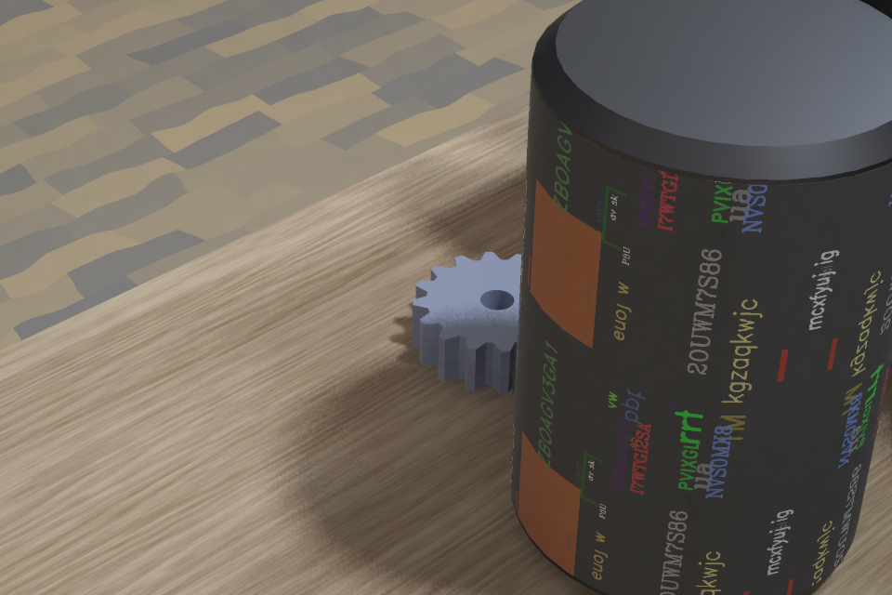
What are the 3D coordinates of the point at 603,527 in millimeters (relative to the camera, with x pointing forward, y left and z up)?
(352, -31, -45)

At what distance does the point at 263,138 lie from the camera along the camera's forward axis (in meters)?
2.02

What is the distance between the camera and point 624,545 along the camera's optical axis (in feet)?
1.15

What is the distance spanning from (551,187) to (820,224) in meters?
0.05

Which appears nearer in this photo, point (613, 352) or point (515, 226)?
point (613, 352)

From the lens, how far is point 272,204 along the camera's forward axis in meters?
1.91

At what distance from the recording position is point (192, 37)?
86.91 inches

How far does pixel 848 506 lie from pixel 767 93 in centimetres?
9.3

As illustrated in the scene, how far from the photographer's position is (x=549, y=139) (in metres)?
0.32

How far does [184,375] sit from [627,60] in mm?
151

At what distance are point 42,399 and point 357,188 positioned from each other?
0.11 metres

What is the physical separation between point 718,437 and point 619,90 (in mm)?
67

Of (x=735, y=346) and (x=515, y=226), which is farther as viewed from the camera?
(x=515, y=226)

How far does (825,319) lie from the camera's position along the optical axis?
318 millimetres

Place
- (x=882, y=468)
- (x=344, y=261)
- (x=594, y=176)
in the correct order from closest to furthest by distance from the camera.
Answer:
1. (x=594, y=176)
2. (x=882, y=468)
3. (x=344, y=261)

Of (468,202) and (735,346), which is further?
(468,202)

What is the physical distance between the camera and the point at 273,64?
2156 millimetres

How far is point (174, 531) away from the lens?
0.38 metres

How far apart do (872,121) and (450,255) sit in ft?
0.57

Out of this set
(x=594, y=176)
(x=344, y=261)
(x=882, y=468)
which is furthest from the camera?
(x=344, y=261)

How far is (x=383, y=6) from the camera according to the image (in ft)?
7.49

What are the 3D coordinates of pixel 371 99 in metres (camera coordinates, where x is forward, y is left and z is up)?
(2.094, 0.087, 0.230)

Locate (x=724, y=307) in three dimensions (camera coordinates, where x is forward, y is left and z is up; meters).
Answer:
(0.313, -0.048, -0.002)
